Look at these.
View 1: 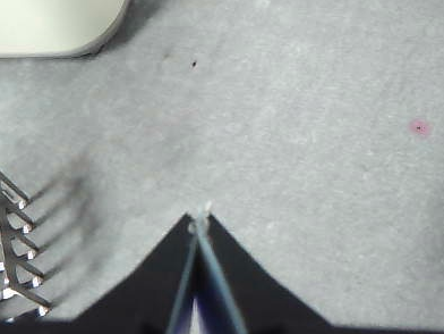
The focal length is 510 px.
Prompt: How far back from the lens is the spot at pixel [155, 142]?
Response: 14.5 inches

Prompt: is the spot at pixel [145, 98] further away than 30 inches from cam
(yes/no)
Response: no

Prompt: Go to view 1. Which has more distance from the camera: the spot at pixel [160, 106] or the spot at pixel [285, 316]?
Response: the spot at pixel [160, 106]

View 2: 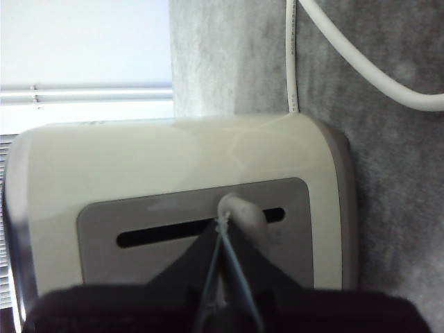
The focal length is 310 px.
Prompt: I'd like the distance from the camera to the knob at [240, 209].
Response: 6.0 inches

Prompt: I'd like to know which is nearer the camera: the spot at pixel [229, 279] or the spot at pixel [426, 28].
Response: the spot at pixel [229, 279]

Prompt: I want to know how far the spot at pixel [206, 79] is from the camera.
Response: 22.5 inches

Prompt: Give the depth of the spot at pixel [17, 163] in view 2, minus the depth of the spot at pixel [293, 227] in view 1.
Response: -7.1 inches

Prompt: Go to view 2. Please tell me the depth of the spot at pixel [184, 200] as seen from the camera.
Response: 6.2 inches

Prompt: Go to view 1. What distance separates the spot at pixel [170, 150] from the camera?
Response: 14.3 inches

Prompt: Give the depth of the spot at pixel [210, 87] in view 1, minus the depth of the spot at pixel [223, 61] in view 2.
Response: -3.4 inches

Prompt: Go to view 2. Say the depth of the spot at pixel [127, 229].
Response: 5.8 inches

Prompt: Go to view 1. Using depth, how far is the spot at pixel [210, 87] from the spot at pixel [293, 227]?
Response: 4.8 inches

